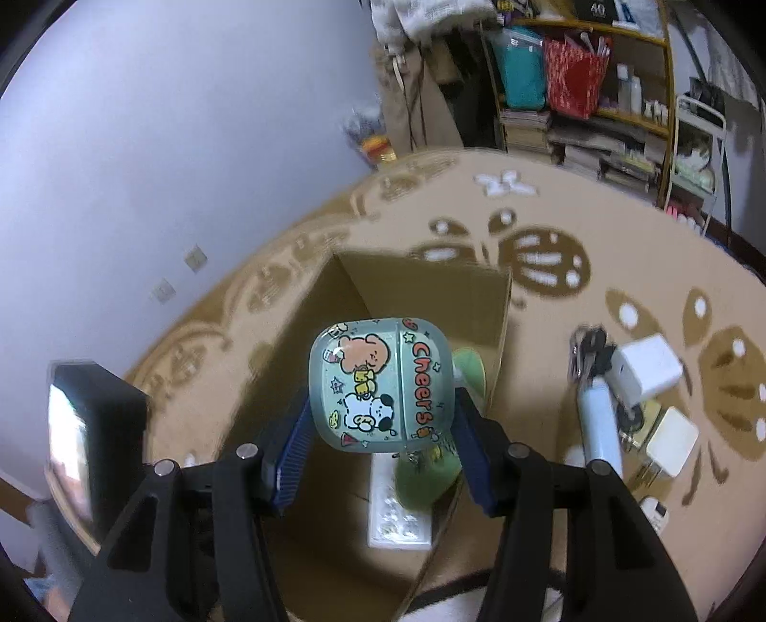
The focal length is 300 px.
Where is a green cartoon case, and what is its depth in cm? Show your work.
Position in the image: (380, 382)
Endpoints: (308, 385), (454, 385)
Apparent size = 454 − 308 = 146 px
True size ≈ 5.3 cm
Depth = focal length × true size ÷ apparent size = 300 × 5.3 ÷ 146 = 10.9 cm
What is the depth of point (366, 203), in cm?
50.1
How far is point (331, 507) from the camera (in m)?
0.212
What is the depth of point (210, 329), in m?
0.419
